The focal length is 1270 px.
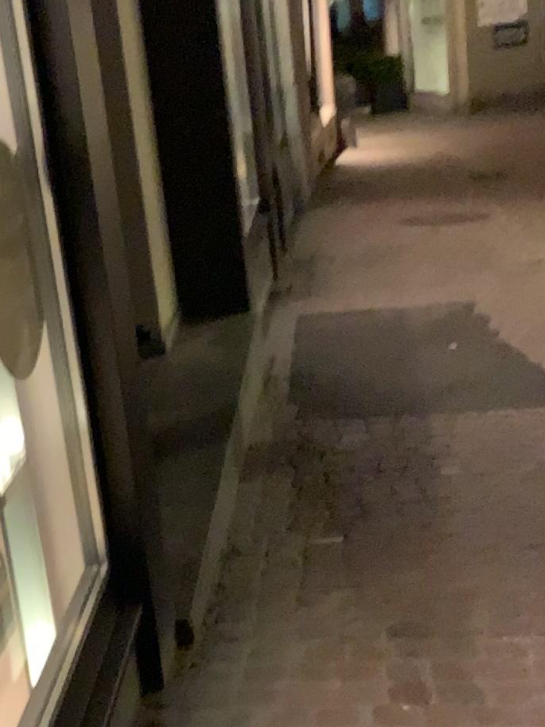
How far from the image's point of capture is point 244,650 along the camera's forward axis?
2925 mm

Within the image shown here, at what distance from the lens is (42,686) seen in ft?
6.95

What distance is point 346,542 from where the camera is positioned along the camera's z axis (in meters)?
3.55

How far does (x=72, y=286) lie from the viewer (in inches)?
98.4

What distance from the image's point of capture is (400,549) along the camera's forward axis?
3484mm
